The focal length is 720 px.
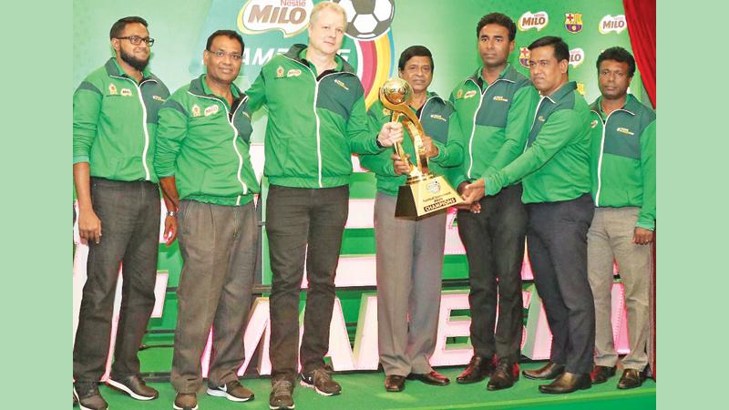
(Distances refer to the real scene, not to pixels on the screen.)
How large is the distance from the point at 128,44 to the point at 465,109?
5.84 feet

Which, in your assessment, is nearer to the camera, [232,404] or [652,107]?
[232,404]

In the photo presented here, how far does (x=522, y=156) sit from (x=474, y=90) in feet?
1.56

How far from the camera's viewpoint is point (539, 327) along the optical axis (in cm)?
452

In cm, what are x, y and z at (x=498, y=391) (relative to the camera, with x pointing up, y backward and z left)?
(-98, -382, -71)

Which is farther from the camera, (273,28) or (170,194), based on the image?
(273,28)

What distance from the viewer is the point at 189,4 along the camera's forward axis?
441cm

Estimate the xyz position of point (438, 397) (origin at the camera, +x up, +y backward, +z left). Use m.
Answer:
(-0.98, -3.70, -0.38)

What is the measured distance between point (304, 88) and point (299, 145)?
289mm

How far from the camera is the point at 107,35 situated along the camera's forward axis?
4.27 metres

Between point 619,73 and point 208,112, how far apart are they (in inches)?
88.7

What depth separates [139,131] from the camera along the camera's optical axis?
3.52m

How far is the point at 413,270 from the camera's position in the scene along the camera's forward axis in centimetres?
391

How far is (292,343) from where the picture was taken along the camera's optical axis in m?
3.65

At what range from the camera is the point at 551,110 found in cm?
384

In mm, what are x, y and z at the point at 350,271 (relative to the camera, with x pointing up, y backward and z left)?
(-412, -4445, 87)

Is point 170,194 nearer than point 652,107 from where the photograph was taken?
Yes

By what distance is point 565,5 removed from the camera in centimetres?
498

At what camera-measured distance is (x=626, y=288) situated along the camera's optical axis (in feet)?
13.2

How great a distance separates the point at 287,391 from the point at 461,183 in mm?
1412

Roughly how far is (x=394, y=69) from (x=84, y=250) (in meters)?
2.19
